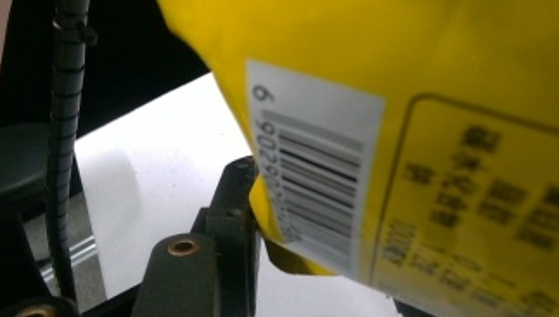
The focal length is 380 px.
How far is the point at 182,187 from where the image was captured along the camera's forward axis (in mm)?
292

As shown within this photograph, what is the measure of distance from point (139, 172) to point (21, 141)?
86mm

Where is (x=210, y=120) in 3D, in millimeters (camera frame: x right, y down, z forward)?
(-63, -35, 346)

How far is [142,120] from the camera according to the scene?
37.6 cm

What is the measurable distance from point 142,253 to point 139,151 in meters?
0.12

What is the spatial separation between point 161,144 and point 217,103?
0.216ft

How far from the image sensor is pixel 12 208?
0.24 metres

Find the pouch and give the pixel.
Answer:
(454, 90)

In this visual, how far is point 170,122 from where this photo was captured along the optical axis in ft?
1.19

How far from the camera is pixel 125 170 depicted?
32.6 cm

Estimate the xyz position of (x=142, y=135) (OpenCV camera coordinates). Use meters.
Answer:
(-0.129, -0.021, 0.358)

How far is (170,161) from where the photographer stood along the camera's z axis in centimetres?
31.9

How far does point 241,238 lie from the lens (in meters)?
0.08

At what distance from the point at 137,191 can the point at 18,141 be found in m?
0.09

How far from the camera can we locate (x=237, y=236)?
82 millimetres
